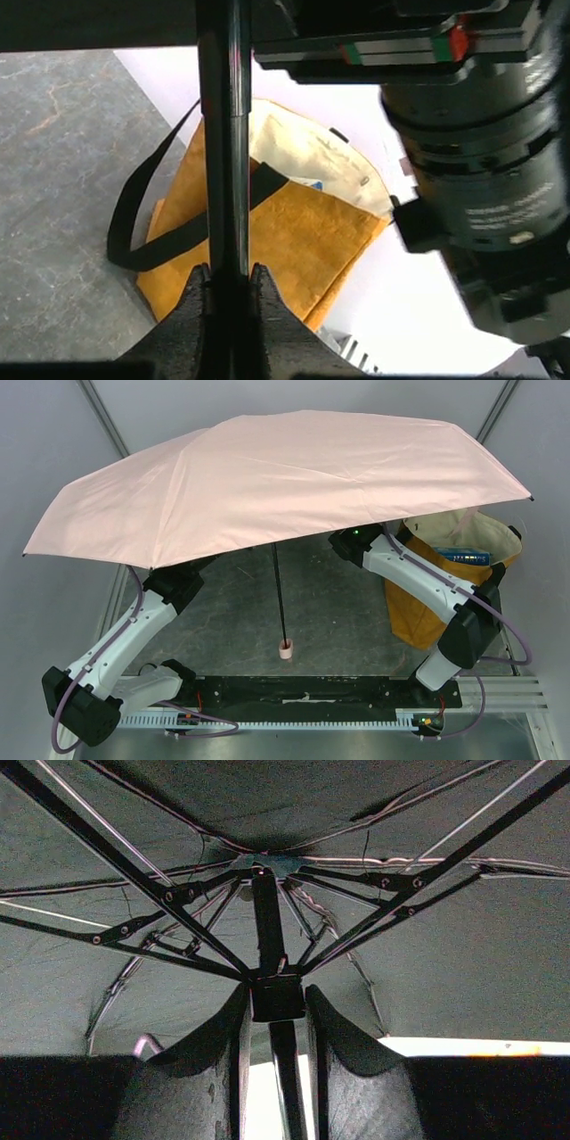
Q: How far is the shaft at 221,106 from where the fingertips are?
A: 66 mm
